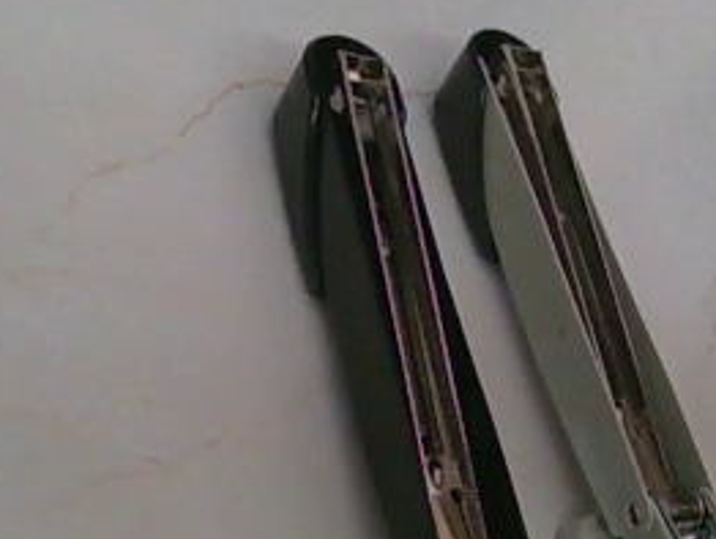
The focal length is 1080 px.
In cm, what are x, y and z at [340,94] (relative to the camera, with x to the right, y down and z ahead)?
(-0.4, -4.2, 26.3)

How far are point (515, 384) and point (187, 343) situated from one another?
0.286 ft

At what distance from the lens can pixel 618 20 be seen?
38.7cm

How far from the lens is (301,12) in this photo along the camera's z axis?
316 millimetres

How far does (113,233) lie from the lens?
0.808ft

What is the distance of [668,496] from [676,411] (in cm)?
2.4

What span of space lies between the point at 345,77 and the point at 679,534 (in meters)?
0.132

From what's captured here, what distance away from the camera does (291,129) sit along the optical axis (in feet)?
0.888

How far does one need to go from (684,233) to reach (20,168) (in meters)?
0.202

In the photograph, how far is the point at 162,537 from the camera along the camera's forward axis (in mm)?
212

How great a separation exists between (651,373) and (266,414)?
0.094 metres

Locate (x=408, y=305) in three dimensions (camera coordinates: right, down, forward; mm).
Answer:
(11, 8, 236)

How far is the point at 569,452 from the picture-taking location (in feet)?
0.887

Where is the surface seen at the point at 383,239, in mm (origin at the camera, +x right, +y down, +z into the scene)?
(6, -6, 243)

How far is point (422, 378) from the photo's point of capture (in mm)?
228

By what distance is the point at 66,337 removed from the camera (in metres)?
0.228

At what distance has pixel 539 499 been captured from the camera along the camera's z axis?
0.259 m
